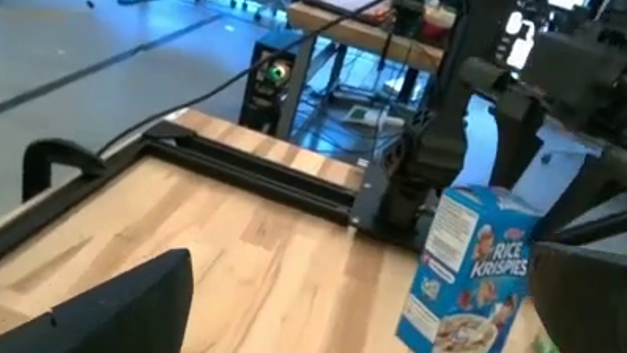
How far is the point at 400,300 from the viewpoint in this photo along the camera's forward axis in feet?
1.967

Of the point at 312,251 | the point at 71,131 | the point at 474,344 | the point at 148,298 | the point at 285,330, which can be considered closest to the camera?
the point at 148,298

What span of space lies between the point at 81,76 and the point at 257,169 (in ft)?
8.380

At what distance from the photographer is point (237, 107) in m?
3.070

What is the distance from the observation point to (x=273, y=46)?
9.073ft

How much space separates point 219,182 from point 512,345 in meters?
0.428

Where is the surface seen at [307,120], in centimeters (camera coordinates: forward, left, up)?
(283.1, 3.2, 30.7)

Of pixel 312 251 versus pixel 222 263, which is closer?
pixel 222 263

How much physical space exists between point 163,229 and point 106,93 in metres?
2.454

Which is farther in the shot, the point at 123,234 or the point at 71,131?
the point at 71,131

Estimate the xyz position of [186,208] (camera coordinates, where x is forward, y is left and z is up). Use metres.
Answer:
(0.648, 0.161, -0.041)

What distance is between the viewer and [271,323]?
51.4 centimetres

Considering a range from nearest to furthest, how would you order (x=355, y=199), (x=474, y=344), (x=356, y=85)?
(x=474, y=344), (x=355, y=199), (x=356, y=85)

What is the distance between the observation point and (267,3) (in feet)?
14.754

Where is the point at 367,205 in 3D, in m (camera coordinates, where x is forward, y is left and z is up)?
(0.722, -0.076, -0.041)

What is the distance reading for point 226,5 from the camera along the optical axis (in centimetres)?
476.3

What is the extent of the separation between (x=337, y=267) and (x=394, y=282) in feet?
0.236

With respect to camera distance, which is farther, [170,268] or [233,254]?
[233,254]

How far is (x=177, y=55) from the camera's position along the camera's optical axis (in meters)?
3.592

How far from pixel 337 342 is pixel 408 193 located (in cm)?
23.5

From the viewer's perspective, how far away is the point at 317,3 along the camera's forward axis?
2077mm

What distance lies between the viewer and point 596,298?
0.084 m

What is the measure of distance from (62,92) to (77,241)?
8.029 feet
